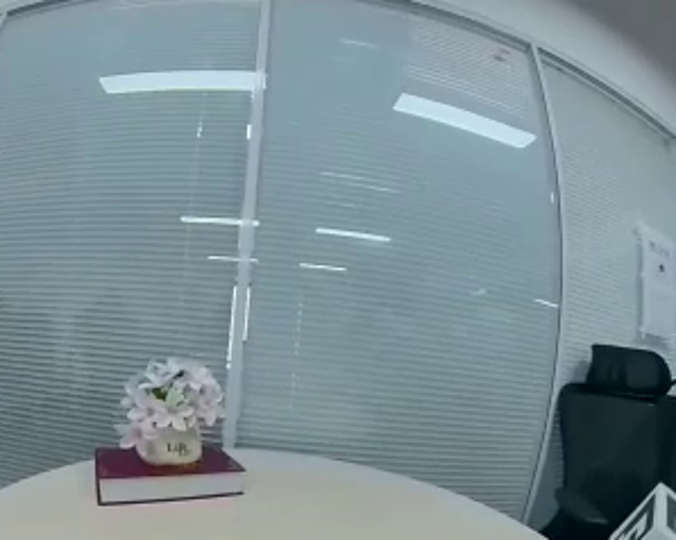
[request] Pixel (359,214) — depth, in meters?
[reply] Roughly 1.05 m from the viewpoint.
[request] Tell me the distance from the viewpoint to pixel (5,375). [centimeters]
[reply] Approximately 69 cm.
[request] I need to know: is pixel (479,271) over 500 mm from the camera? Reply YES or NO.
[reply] YES
